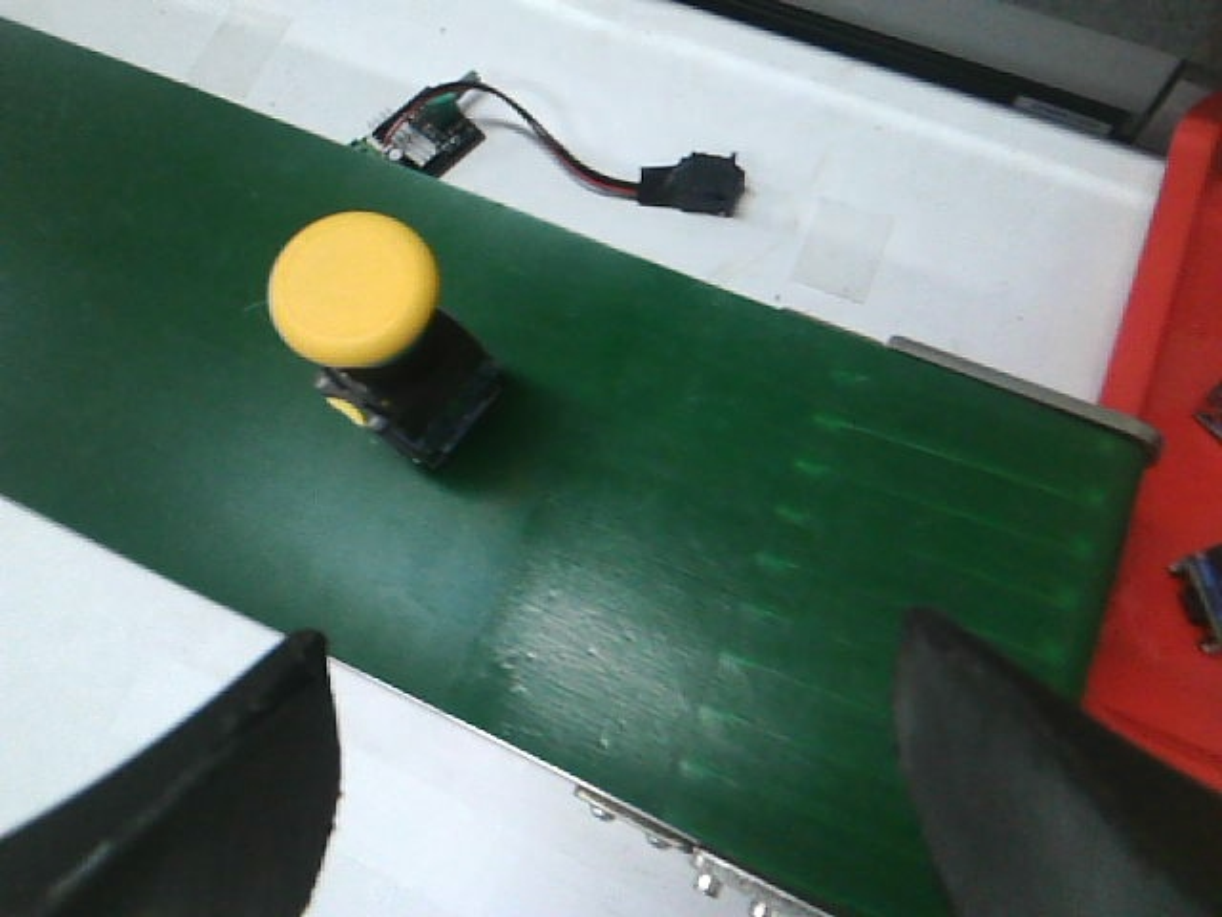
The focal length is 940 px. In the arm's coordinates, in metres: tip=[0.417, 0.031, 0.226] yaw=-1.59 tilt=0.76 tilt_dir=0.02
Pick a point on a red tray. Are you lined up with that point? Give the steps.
Red tray: pixel (1156, 688)
Where the gripper would land if lowered vertically: (650, 767)
Error right in the image ≈ 0.161 m
Error up in the image ≈ 0.025 m
Image right, in the arm's axes = (cos(yaw), sin(yaw)) = (cos(-1.59), sin(-1.59)) = (-0.019, -1.000)
Image up, in the arm's axes = (-sin(yaw), cos(yaw)) = (1.000, -0.019)
Move = error right × image right + error up × image up = 0.161 × (-0.019, -1.000) + 0.025 × (1.000, -0.019) = (0.022, -0.161) m
Target = tip + move = (0.417, 0.031) + (0.022, -0.161) = (0.439, -0.130) m
Distance to move = √(0.022² + (-0.161)²) = 0.162 m
Lined up (within 0.02 m)? 0.162 ≥ 0.02, so no
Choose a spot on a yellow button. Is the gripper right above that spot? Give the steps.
Yellow button: pixel (354, 287)
Where the gripper would land if lowered vertically: (650, 767)
Error right in the image ≈ -0.057 m
Error up in the image ≈ 0.092 m
Image right, in the arm's axes = (cos(yaw), sin(yaw)) = (cos(-1.59), sin(-1.59)) = (-0.019, -1.000)
Image up, in the arm's axes = (-sin(yaw), cos(yaw)) = (1.000, -0.019)
Move = error right × image right + error up × image up = -0.057 × (-0.019, -1.000) + 0.092 × (1.000, -0.019) = (0.093, 0.055) m
Target = tip + move = (0.417, 0.031) + (0.093, 0.055) = (0.510, 0.086) m
Distance to move = √(0.093² + 0.055²) = 0.108 m
Lined up (within 0.02 m)? 0.108 ≥ 0.02, so no
